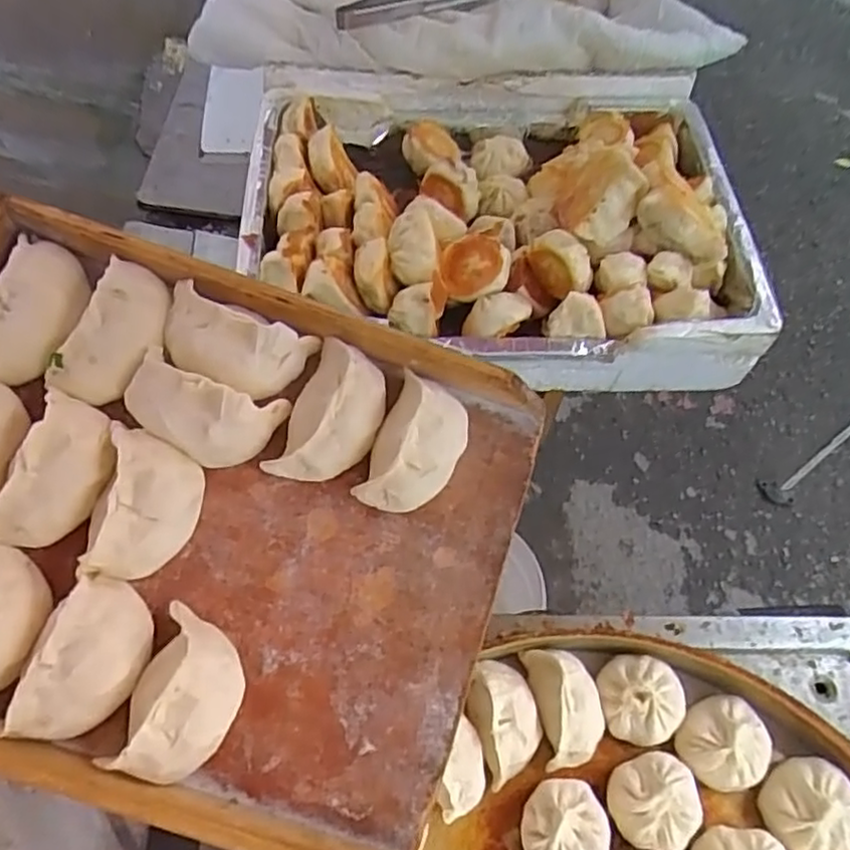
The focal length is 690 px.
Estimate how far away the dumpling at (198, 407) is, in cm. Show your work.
Opposite edges: (127, 388), (268, 442)
Physical size ≈ 9.4 cm
Apparent size = √((268 − 127)² + (442 − 388)²) = 151 px
Depth = focal length × physical size ÷ apparent size = 690 × 9.4 ÷ 151 = 43.0 cm
